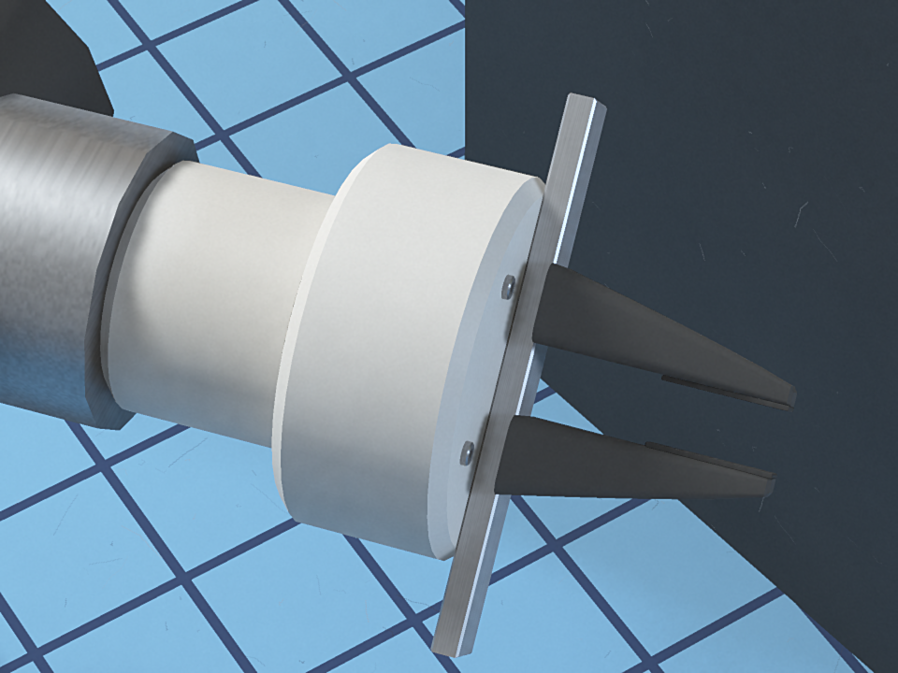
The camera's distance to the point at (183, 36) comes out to one thousand fifty-nine millimetres.
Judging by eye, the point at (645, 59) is eight hundred seventeen millimetres from the camera.
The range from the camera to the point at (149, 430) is nine hundred fifty-three millimetres.
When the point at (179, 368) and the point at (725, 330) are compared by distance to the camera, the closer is the point at (179, 368).
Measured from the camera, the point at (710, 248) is eight hundred forty-three millimetres away.
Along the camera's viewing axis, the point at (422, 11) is one thousand sixty-six millimetres out.
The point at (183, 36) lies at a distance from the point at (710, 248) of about two hundred eighty millimetres.
